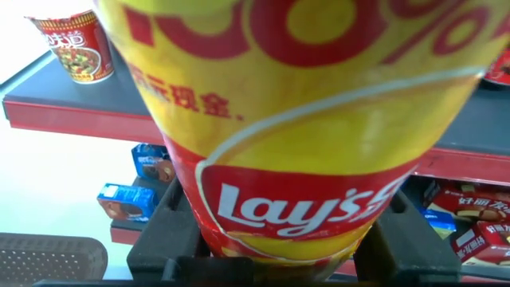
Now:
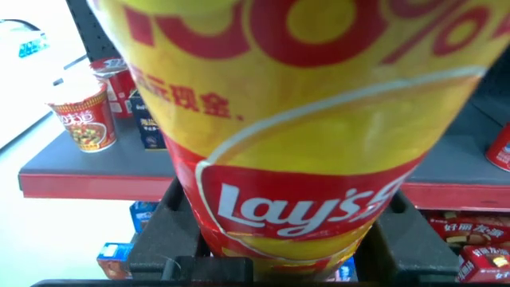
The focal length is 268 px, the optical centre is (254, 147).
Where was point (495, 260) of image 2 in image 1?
[508, 238]
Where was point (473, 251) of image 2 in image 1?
[487, 227]
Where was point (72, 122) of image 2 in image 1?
[59, 44]
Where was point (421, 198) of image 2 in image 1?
[453, 168]
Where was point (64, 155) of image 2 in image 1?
[55, 85]
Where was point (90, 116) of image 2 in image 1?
[80, 39]
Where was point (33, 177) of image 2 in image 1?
[20, 106]
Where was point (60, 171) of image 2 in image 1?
[48, 102]
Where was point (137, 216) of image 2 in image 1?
[139, 159]
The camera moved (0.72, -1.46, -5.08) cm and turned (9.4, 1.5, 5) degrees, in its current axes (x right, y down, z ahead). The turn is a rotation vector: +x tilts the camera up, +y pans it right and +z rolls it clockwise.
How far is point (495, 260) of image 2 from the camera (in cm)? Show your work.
In image 1: (508, 238)
Lens distortion: small
With the camera's turn undone = (508, 238) rotated by (-9.4, -1.5, -5) degrees = (520, 263)
Shift in x = 520 - 495 = 25 px
Pixels from centre = 520 - 254 = 266 px
Depth = (focal length × move right - pixels from centre × move ahead) / shift = (268 × 0.72 - 266 × (-5.08)) / 25 = (192.96 - (-1351.28)) / 25 = 1544.24 / 25 = 61.8 cm
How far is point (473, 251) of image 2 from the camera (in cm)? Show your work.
In image 1: (487, 227)
Lens distortion: small
With the camera's turn undone = (487, 227) rotated by (-9.4, -1.5, -5) degrees = (496, 253)
Shift in x = 496 - 473 = 23 px
Pixels from centre = 496 - 254 = 242 px
Depth = (focal length × move right - pixels from centre × move ahead) / shift = (268 × 0.72 - 242 × (-5.08)) / 23 = (192.96 - (-1229.36)) / 23 = 1422.32 / 23 = 61.8 cm
